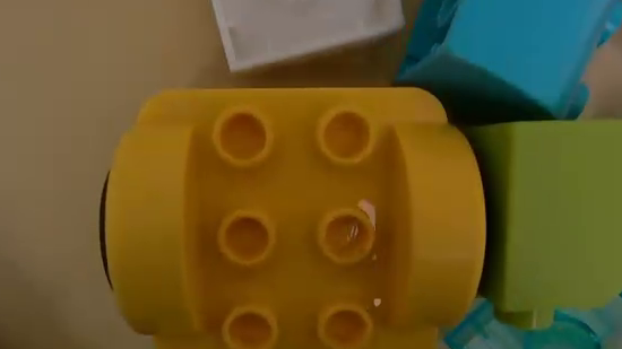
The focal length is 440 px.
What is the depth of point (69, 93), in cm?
9.1
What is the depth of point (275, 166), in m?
0.067
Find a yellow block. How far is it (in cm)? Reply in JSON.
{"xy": [295, 227], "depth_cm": 6.8}
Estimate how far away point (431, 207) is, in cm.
6.2
